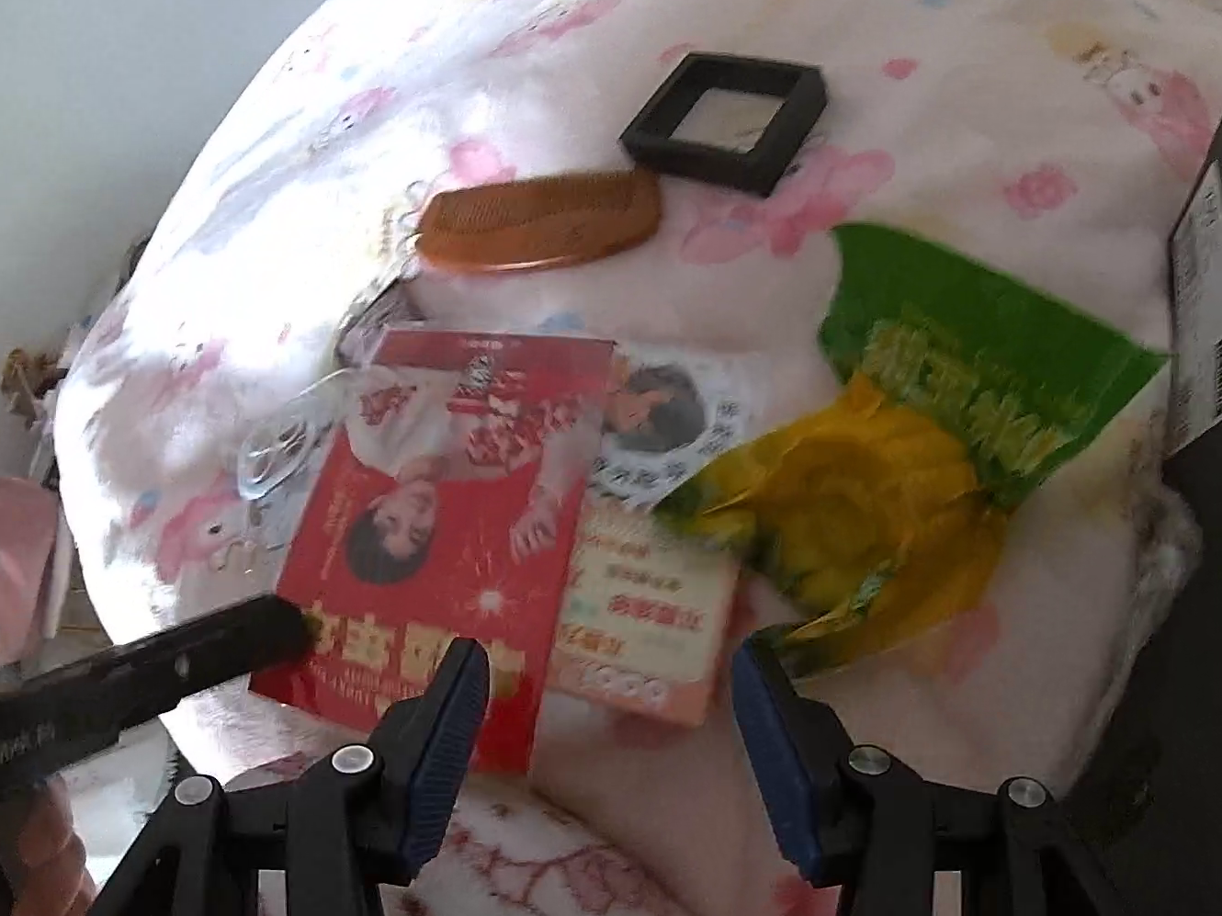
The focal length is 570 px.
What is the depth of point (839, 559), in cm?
13.1
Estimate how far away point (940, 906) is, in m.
0.105
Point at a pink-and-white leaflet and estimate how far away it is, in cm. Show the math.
Location: (652, 610)
Edge pixels: (564, 591), (726, 633)
Size in the image = sqrt((726 - 564)^2 + (633 - 591)^2) = 167 px
True size: about 4.2 cm
Depth = focal length * true size / size in the image = 570 * 4.2 / 167 = 14.3 cm
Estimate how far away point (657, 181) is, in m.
0.210
